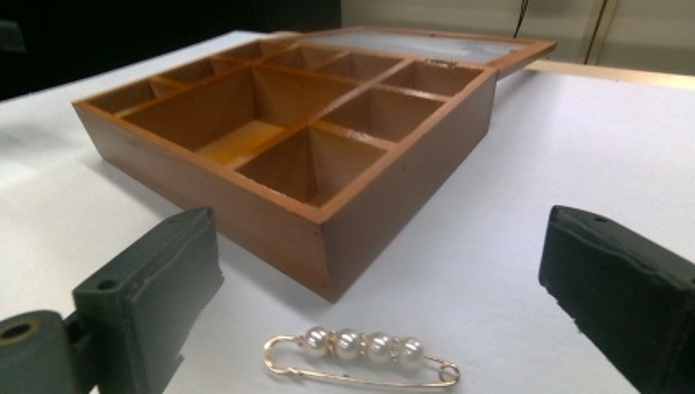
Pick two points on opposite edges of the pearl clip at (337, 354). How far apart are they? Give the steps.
Real size ≈ 7.9 cm
Edge pixels: (264, 347), (456, 367)
Apparent size = sqrt((456 - 264)^2 + (367 - 347)^2) = 193 px
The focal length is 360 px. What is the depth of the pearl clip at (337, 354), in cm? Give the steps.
Distance from the camera = focal length * real size / apparent size = 360 * 7.9 / 193 = 14.7 cm
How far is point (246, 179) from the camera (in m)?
0.162
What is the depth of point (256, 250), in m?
0.190
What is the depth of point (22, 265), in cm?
20.5
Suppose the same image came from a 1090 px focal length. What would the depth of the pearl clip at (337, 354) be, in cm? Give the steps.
Distance from the camera = focal length * real size / apparent size = 1090 * 7.9 / 193 = 44.6 cm
